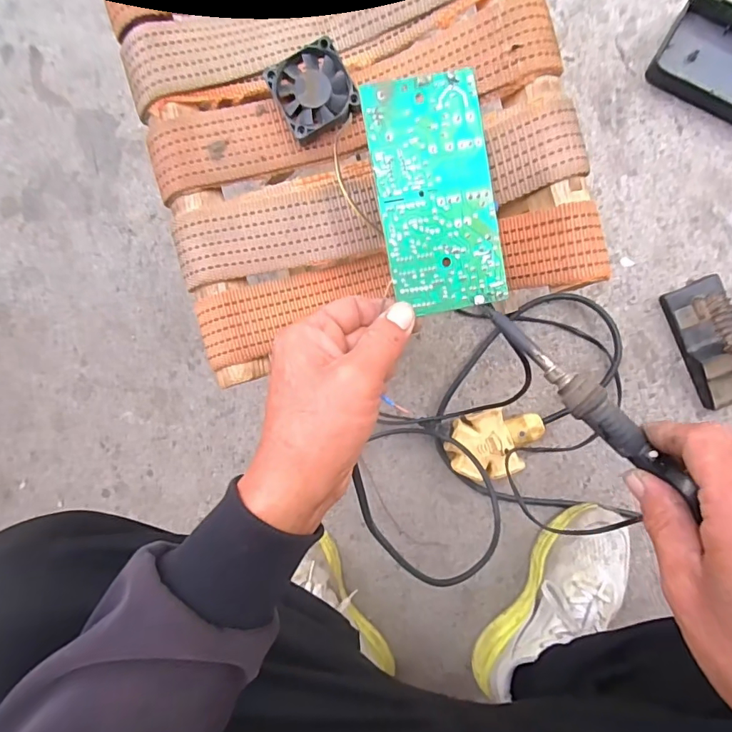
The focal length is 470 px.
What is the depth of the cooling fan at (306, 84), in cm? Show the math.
Edges: (295, 52), (334, 129)
True size ≈ 5.7 cm
Size in pixels = √((334 - 295)² + (129 - 52)²) = 86 px
Depth = focal length · true size / size in pixels = 470 · 5.7 / 86 = 31.2 cm
